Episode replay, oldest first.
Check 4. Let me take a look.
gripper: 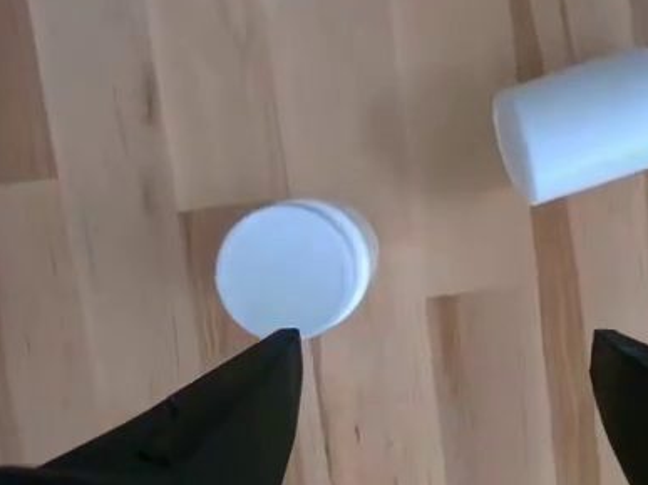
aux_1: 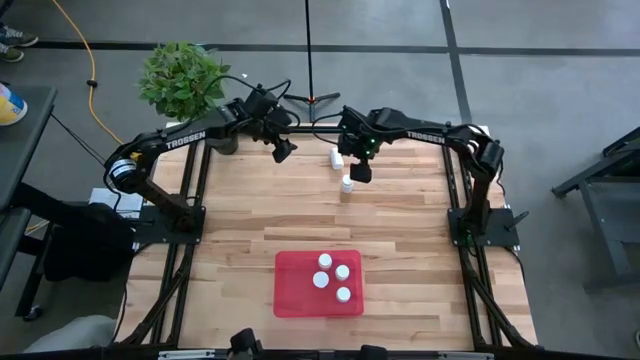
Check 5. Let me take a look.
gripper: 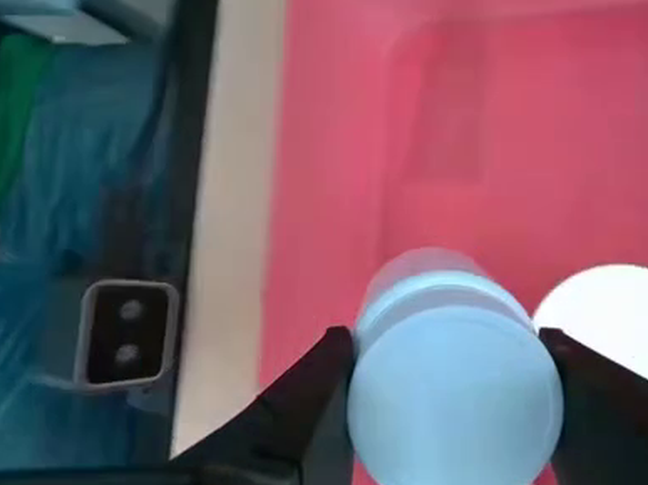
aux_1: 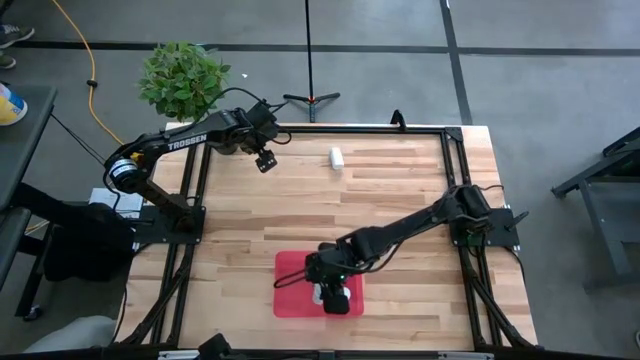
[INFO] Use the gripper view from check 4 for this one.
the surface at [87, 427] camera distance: 23cm
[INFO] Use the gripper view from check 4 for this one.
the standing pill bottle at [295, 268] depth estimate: 14cm
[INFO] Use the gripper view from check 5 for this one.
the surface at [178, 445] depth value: 26cm
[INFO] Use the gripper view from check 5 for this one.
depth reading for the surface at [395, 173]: 22cm
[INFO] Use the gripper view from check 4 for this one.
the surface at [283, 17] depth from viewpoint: 21cm
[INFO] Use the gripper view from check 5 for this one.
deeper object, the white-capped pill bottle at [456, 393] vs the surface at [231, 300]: the surface at [231, 300]
